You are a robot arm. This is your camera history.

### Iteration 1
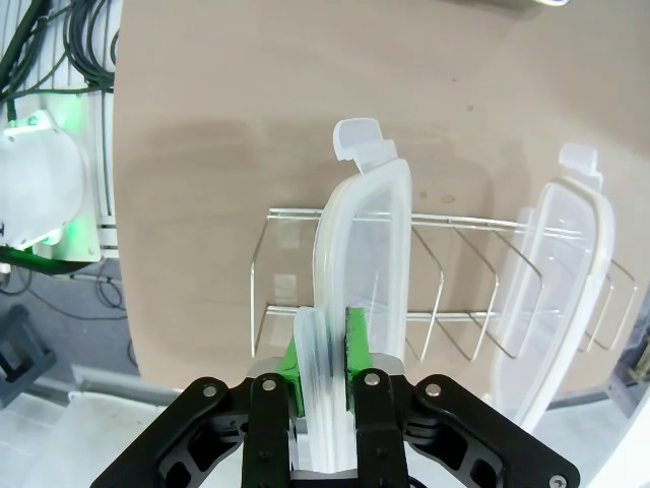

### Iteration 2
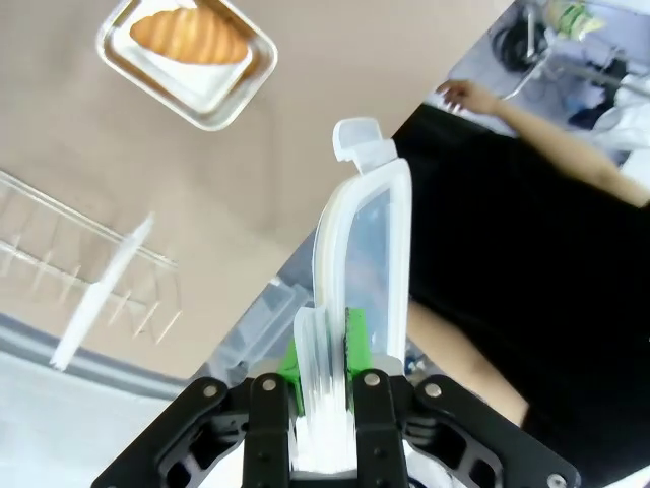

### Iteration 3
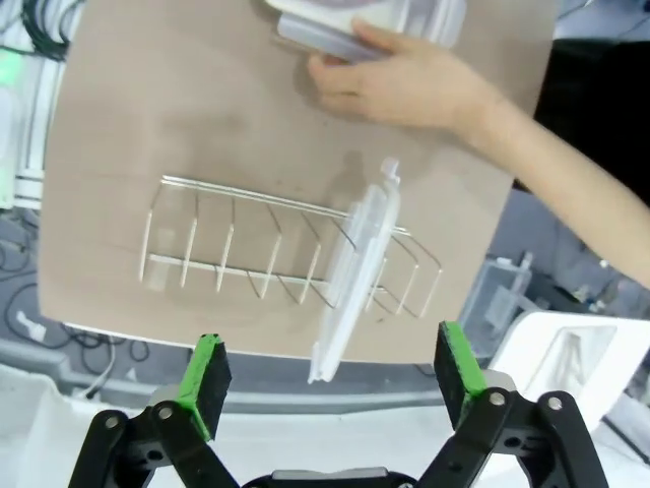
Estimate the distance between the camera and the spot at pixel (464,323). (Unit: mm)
1773 mm
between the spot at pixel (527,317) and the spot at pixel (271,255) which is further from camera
The spot at pixel (527,317)
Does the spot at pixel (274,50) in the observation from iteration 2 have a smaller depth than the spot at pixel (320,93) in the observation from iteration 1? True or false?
False
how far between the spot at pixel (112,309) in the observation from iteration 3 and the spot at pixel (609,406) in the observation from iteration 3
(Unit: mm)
1804 mm
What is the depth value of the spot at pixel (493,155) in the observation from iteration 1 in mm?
283 mm
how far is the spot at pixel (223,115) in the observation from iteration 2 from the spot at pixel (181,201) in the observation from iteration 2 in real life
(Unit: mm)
130 mm
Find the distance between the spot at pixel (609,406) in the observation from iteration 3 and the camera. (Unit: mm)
1176 mm
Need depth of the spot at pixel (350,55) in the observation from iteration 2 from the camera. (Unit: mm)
474 mm
